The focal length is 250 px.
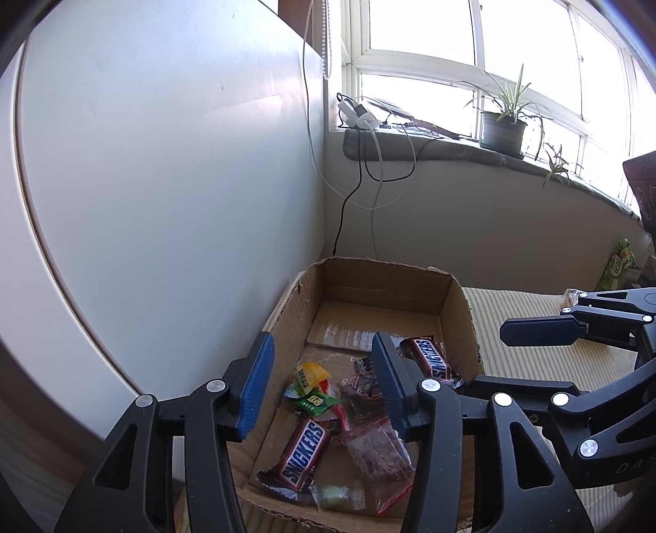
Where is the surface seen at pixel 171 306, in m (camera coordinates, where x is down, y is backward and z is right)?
(0.023, -0.147, -0.101)

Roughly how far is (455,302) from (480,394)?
0.17 metres

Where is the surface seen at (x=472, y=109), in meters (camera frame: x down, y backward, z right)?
(-0.886, -0.976, 0.809)

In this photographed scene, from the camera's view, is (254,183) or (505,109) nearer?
(254,183)

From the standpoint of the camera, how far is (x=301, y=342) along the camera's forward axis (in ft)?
0.84

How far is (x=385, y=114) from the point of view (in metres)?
0.95

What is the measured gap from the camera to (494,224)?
0.57m

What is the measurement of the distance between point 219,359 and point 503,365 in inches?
12.01

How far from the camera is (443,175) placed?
1.796ft

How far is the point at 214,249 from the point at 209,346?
8.2cm

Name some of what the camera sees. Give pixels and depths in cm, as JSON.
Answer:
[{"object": "windowsill", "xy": [472, 151], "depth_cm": 50.1}, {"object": "green candy", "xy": [317, 402], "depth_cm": 18.3}, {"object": "yellow jelly cup", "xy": [307, 375], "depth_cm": 20.8}, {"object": "open cardboard box", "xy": [457, 315], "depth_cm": 23.6}, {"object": "white cabinet", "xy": [163, 142], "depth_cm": 11.5}]

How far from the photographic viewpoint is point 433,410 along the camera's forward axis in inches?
2.56

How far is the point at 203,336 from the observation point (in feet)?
0.61

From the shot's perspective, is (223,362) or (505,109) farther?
(505,109)

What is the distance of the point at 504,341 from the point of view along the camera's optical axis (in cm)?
12.7

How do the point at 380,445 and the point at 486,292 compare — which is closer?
the point at 380,445

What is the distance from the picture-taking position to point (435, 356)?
20.3 centimetres

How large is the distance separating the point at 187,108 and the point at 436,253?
2.177 ft
